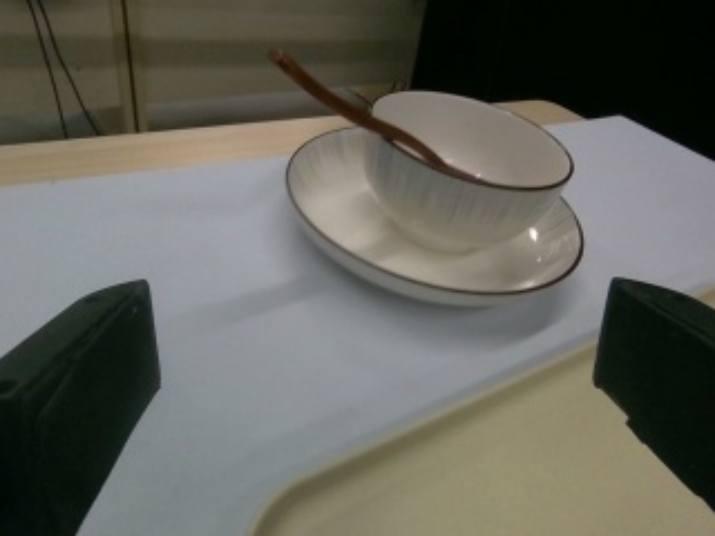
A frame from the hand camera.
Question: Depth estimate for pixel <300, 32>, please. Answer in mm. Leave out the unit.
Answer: 1505

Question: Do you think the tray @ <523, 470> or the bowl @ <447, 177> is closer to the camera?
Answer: tray

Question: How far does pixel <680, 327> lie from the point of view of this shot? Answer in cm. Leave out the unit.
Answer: 7.6

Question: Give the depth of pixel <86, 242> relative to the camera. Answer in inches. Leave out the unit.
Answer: 10.0

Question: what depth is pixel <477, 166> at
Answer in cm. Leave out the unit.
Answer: 32.1

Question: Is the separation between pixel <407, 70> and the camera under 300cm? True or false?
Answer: True

